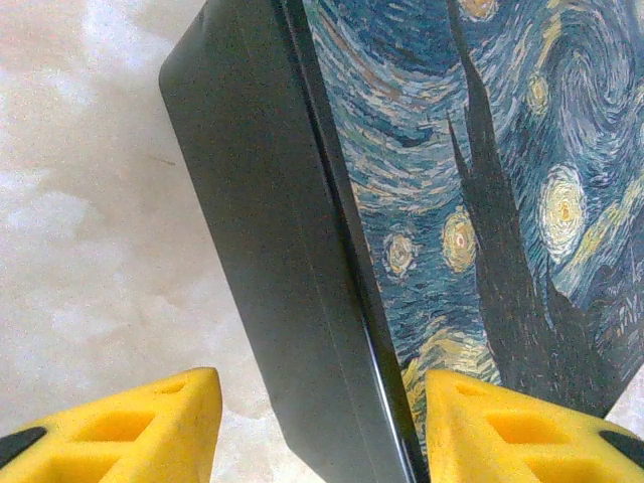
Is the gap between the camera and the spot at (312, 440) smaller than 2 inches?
no
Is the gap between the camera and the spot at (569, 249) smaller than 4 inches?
no
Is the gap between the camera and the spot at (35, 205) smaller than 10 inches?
yes
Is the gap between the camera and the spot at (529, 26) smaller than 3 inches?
no
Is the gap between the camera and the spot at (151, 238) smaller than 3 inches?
no
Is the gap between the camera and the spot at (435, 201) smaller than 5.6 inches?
yes
